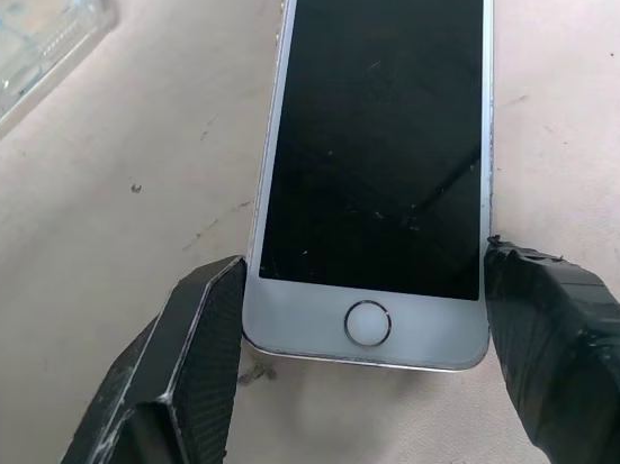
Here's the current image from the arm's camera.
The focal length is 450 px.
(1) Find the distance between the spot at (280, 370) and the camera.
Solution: around 9.2 cm
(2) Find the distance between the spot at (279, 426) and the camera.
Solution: around 9.1 cm
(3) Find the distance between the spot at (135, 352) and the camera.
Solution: around 6.5 cm
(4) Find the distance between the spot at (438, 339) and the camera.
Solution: around 9.3 cm
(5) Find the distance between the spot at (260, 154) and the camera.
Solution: around 10.4 cm
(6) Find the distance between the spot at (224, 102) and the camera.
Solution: around 10.8 cm
